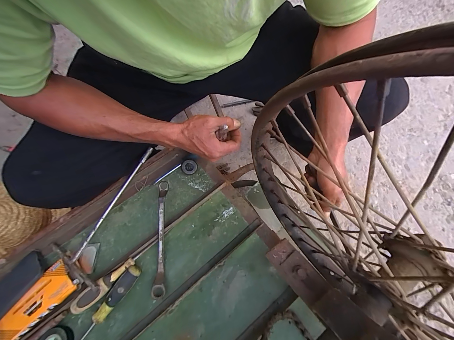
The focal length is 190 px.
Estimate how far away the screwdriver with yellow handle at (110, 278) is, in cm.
37.4
